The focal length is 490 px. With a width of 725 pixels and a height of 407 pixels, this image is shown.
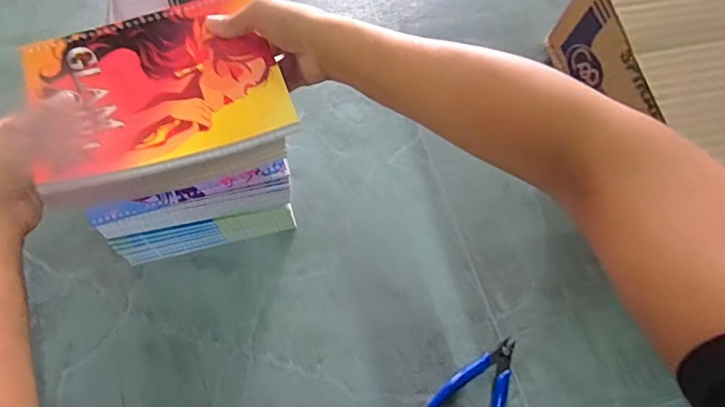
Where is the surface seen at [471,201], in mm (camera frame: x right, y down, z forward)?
(133, -2, 629)

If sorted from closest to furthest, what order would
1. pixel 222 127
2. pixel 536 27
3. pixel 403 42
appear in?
1. pixel 403 42
2. pixel 222 127
3. pixel 536 27

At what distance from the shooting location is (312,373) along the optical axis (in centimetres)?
53.1

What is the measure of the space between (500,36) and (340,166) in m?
0.317

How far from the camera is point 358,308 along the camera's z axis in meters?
0.561

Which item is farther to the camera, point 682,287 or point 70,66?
point 70,66

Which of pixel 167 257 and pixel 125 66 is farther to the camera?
pixel 167 257

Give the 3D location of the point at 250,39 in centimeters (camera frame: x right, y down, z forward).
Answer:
(-9.6, -13.9, 40.8)

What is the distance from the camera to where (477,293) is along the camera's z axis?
0.588 metres

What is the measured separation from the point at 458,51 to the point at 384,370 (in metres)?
0.363

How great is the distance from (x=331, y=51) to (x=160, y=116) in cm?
14.3

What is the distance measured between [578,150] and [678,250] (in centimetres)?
6.7

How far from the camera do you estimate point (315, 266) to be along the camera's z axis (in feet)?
1.872

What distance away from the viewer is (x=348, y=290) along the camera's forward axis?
567 millimetres

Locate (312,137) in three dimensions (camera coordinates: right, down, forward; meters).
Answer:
(-0.068, -0.087, 0.641)

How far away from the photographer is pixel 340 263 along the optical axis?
57.7cm

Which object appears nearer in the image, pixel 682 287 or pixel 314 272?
pixel 682 287

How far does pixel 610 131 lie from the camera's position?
0.267 meters

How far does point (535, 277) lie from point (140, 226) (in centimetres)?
45.2

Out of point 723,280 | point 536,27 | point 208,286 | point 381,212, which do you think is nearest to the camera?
point 723,280

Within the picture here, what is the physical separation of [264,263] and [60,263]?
238 mm

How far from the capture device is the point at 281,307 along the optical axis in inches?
21.59

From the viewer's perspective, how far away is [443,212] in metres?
0.623
